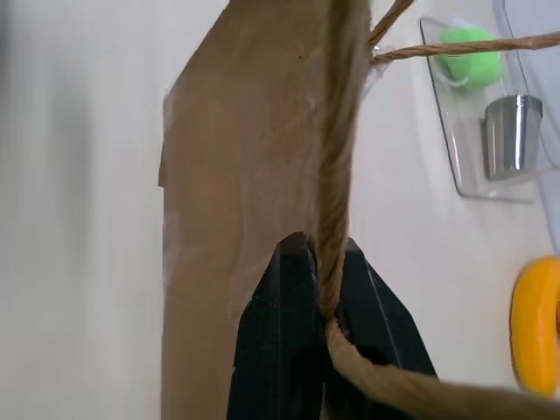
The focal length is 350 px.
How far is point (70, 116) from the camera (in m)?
0.217
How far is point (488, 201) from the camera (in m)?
0.426
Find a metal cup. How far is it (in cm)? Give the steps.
Pixel: (512, 117)
Edge pixels: (513, 96), (513, 177)
Span in pixels = 177 - 96 = 81 px
Physical span ~ 9.7 cm
Depth = focal length * physical span / span in pixels = 350 * 9.7 / 81 = 41.9 cm
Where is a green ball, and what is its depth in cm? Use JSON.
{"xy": [481, 69], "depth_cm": 41.2}
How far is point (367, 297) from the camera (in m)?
0.066
